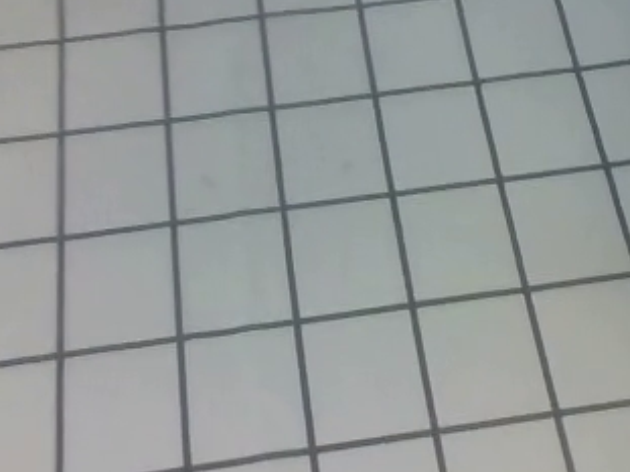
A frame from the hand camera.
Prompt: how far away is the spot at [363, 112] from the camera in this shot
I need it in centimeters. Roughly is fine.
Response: 48 centimeters

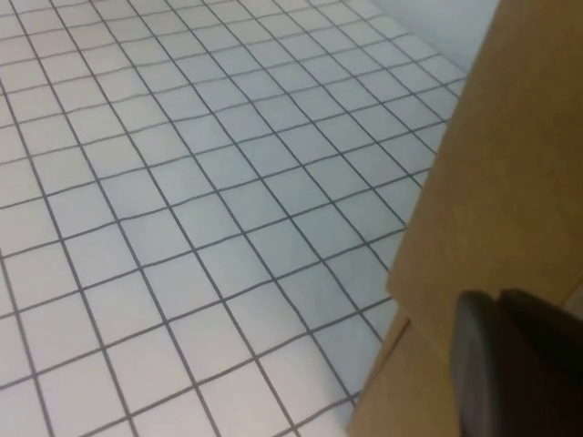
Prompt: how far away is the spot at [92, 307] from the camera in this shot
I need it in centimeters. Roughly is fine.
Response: 37 centimeters

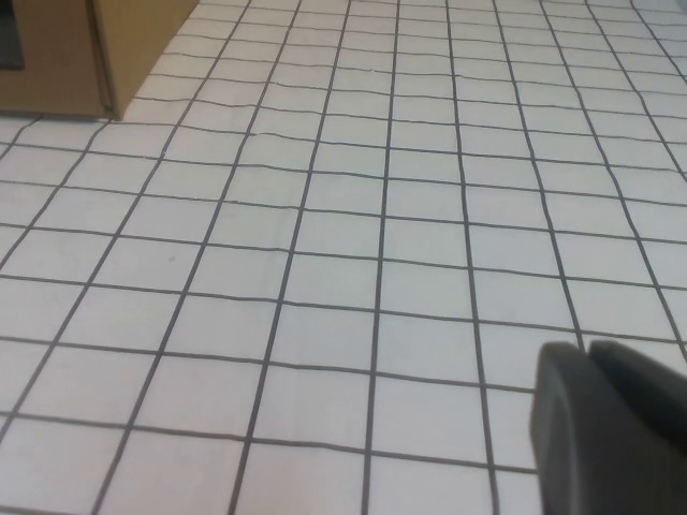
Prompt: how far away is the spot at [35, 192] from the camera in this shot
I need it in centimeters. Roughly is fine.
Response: 38 centimeters

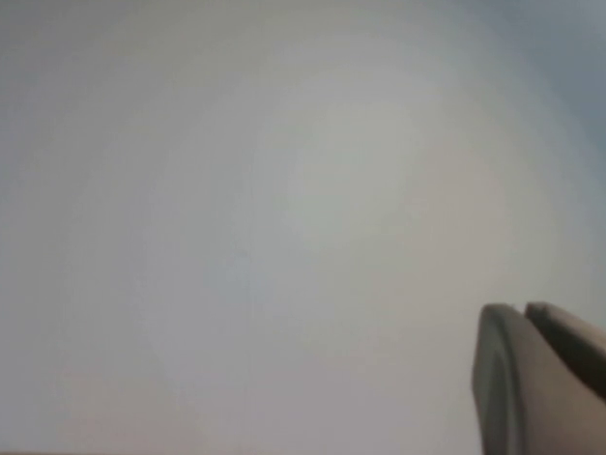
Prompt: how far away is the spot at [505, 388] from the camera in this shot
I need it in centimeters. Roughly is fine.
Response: 10 centimeters

